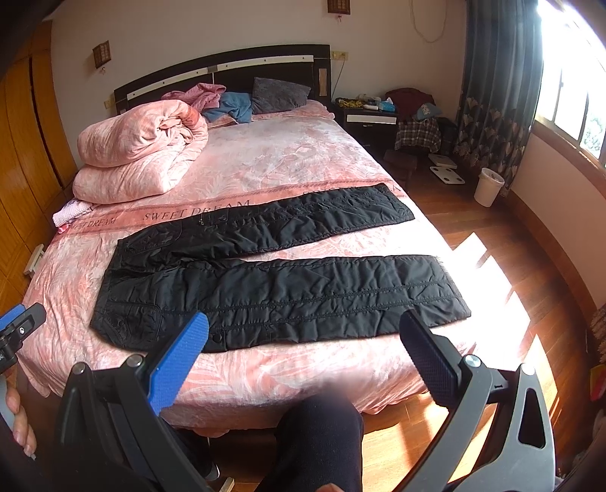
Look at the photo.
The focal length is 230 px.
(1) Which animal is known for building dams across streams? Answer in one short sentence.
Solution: Beavers are known for building dams.
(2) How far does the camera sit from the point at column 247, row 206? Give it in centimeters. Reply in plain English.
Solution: Somewhere near 69.6 cm.
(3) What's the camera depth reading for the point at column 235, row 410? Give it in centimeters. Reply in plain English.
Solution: It's about 37.0 cm away.
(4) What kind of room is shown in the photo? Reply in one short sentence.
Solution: It is a bedroom.
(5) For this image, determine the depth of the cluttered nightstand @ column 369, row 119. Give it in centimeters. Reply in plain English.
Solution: 162.7 cm.
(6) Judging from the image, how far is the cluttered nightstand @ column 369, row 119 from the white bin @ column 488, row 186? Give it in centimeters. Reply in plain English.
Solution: Around 112.1 cm.
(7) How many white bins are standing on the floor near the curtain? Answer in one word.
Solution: One
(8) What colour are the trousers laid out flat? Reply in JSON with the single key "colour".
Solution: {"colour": "black"}
